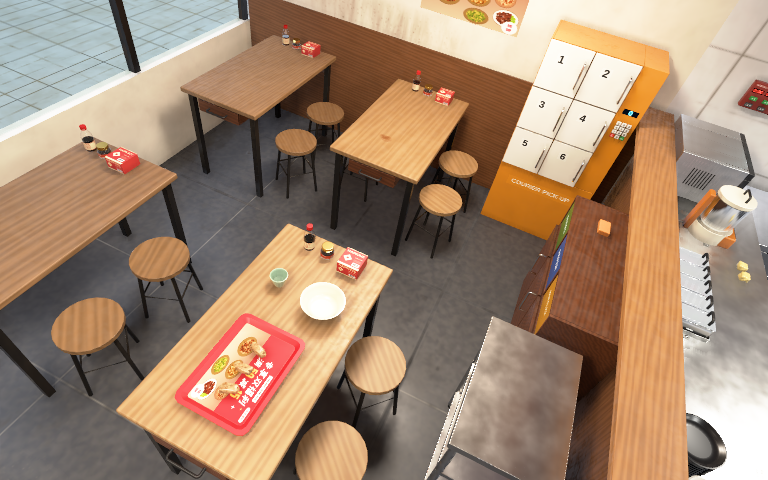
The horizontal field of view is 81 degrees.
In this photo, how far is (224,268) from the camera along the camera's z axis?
2.97 meters

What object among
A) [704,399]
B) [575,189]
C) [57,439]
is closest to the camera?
[704,399]

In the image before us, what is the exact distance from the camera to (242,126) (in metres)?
4.07

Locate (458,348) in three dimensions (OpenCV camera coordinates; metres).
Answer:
(0.464, 0.676, 2.800)

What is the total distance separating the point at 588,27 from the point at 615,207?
1206 millimetres

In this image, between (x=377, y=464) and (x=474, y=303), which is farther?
(x=474, y=303)

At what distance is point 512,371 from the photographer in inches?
70.00

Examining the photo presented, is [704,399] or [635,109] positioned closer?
[704,399]

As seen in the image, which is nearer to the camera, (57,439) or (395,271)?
(57,439)

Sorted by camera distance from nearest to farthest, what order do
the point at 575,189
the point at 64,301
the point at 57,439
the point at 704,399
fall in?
the point at 704,399
the point at 57,439
the point at 64,301
the point at 575,189

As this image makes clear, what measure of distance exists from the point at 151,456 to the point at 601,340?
215.5cm

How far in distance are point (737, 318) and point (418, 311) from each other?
5.468 ft

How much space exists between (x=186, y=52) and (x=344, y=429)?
2943 mm

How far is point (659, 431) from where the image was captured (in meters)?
1.43

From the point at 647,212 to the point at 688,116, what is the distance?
1130 millimetres

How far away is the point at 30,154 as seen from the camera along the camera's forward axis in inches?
101.87

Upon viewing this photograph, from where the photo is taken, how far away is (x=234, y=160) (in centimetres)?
373.2

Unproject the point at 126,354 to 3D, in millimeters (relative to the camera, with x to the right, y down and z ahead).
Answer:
(-1272, 565, 2219)

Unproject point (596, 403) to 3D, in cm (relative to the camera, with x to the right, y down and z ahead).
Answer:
(96.7, 74.4, 204.5)

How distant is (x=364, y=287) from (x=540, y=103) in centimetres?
176.2

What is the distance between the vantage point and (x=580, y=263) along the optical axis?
7.322 feet

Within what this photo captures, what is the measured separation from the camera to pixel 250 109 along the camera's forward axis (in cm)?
295.5

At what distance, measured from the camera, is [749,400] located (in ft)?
5.99
